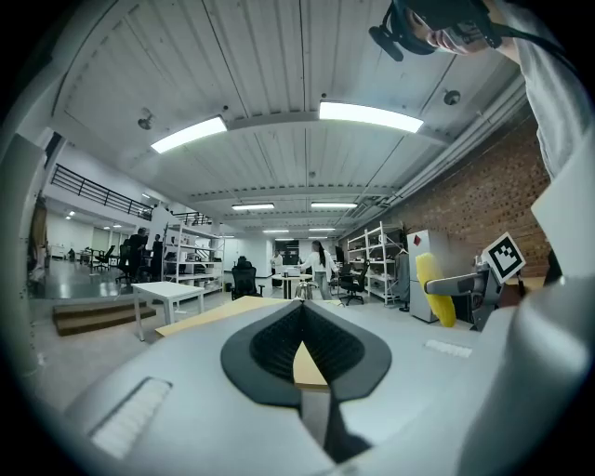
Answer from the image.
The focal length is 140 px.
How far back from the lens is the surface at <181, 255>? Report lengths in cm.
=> 277 cm from the camera.
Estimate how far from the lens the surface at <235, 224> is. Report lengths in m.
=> Somewhere near 5.30 m.
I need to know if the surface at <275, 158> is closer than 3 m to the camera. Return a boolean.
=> True
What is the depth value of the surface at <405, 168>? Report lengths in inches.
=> The surface at <405, 168> sits about 93 in away.
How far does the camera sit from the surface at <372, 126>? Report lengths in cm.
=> 133 cm from the camera.
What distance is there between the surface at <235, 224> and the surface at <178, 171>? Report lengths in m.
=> Somewhere around 3.18 m.
